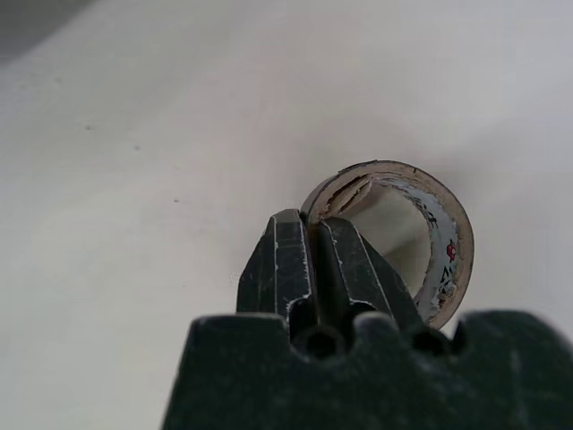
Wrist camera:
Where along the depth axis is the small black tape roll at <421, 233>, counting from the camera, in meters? 0.124 meters
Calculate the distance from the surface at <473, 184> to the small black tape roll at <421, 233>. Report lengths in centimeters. 2.7 centimeters
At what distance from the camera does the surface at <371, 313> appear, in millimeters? 64 millimeters
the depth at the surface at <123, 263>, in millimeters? 141 millimeters
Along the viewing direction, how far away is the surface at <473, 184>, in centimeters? 12.8 centimeters
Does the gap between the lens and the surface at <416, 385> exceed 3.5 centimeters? yep
